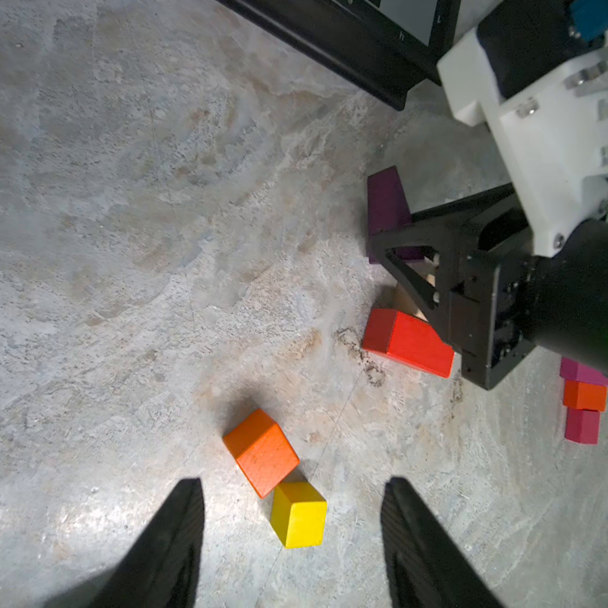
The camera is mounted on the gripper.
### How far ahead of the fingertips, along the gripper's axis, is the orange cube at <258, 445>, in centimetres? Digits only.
8.2

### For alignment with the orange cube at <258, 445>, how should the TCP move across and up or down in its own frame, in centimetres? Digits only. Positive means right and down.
[-1.7, 7.6]

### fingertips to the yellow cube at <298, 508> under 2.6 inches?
No.

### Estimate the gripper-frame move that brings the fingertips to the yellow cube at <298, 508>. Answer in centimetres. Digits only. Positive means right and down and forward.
[0.5, 12.0, 7.6]

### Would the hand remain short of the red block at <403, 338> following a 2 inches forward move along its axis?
Yes.

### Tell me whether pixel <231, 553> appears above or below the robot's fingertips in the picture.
Below.

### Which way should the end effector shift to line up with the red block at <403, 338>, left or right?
right

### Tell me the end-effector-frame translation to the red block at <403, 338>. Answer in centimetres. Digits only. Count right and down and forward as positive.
[7.8, 5.5, 14.6]

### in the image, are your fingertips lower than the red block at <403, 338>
Yes.

